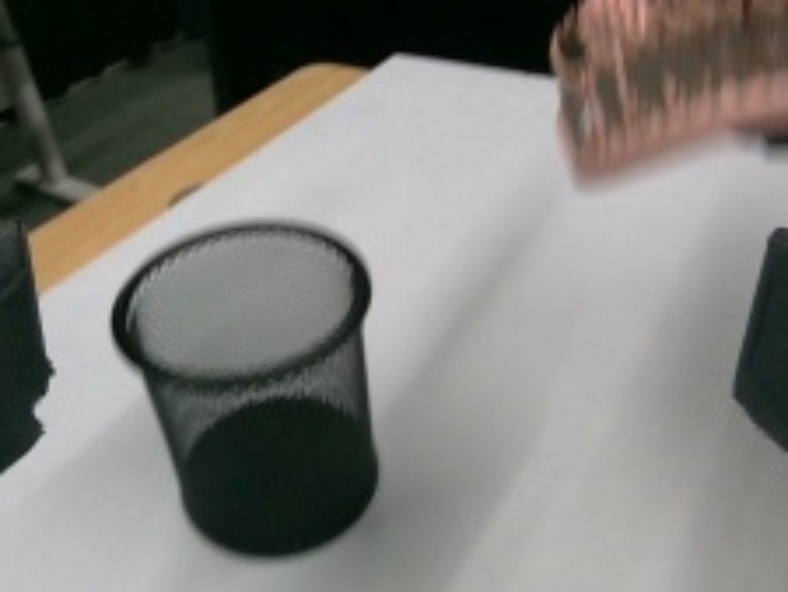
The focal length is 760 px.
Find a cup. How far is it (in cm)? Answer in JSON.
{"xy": [239, 310], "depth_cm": 30.8}
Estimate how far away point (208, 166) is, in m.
0.595
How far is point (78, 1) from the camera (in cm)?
210.0
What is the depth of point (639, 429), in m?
0.323
